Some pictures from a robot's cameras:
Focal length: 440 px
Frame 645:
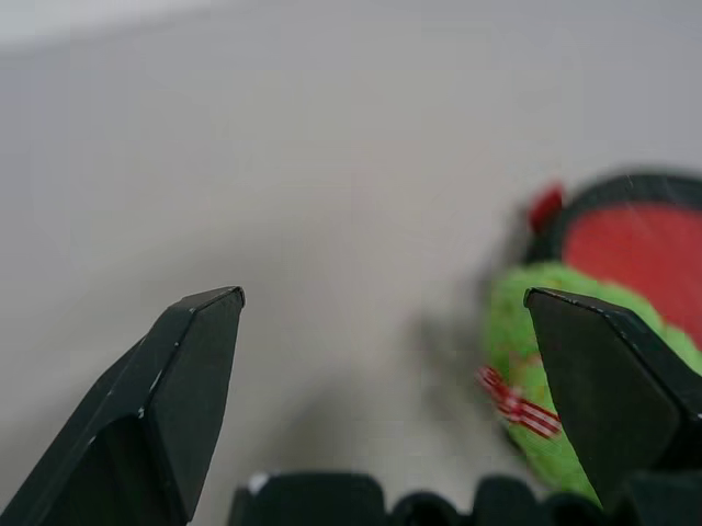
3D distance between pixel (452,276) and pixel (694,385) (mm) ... 123
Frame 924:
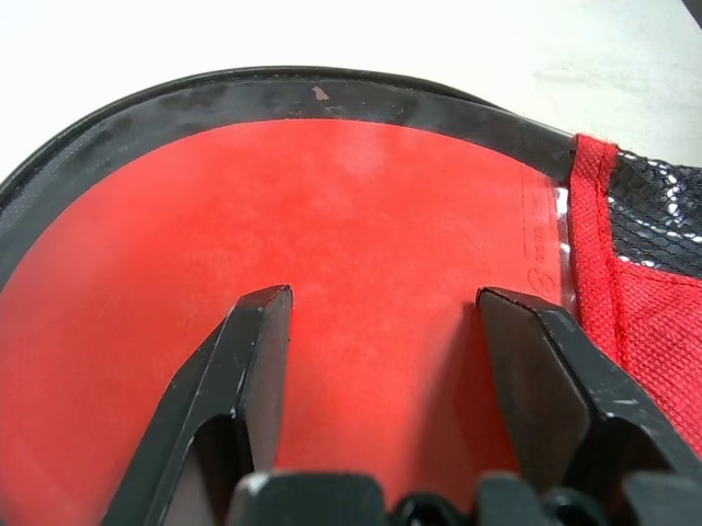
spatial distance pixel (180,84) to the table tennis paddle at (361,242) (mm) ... 87
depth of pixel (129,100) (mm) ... 143
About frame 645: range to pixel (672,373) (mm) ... 64
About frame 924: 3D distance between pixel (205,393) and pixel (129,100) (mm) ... 120
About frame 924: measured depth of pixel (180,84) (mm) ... 148
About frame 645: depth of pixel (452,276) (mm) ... 185
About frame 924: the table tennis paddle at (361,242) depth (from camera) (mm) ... 125
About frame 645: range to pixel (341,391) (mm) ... 145
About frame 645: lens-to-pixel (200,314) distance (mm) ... 77
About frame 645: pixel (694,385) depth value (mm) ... 62
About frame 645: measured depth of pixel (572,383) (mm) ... 83
